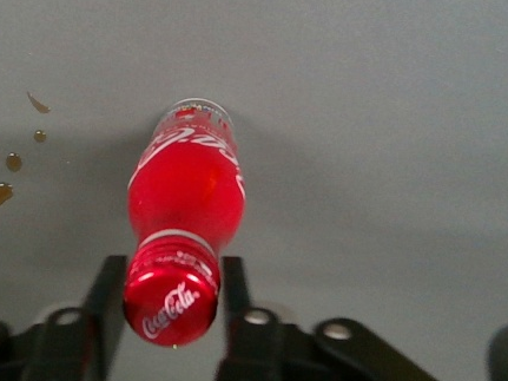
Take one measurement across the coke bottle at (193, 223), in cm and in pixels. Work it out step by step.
Actual size ≈ 4.3 cm
Edge pixels: (130, 221), (238, 225)
Apparent size = √((238 − 130)² + (225 − 221)²) = 108 px
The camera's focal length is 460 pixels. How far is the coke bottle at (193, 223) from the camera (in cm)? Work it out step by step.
Distance = focal length × actual size / apparent size = 460 × 4.3 / 108 = 18.3 cm
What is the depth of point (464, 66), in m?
0.29
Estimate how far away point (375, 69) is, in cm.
29.1
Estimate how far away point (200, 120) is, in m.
0.24
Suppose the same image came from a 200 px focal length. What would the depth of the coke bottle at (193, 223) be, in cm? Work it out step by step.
Distance = focal length × actual size / apparent size = 200 × 4.3 / 108 = 8.0 cm
